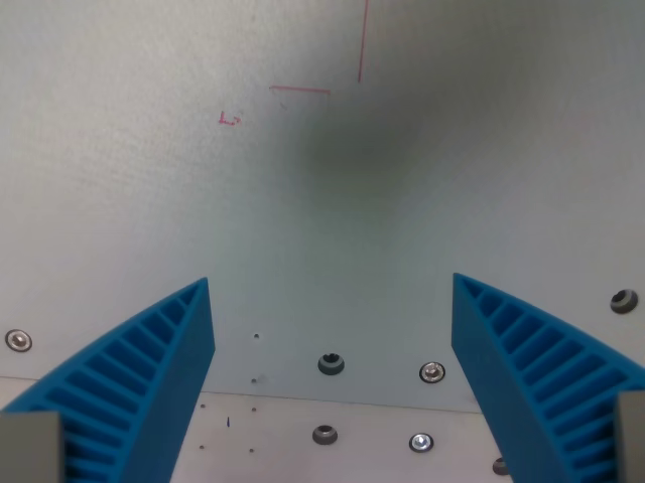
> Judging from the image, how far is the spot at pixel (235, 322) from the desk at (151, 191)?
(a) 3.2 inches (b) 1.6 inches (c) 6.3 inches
a
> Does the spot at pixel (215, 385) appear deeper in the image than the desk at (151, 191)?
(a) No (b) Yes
b
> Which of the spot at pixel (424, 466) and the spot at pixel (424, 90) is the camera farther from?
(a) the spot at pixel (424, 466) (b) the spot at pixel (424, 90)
a
